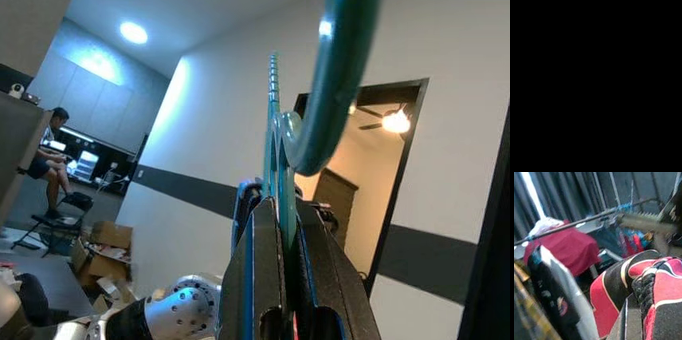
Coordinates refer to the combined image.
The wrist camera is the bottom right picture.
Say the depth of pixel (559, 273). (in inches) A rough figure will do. 41in.
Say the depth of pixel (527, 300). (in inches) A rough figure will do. 40in.
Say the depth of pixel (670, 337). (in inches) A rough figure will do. 2in.
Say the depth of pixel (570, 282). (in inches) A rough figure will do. 41in.
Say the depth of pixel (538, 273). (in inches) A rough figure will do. 42in.
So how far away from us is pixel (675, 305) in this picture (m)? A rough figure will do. 0.06m.
